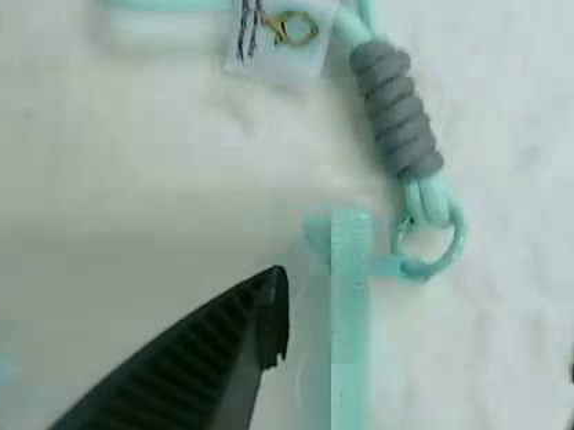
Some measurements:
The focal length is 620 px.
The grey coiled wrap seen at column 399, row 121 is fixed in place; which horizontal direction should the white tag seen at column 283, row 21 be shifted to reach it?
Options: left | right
right

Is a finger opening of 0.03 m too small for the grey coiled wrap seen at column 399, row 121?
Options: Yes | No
No

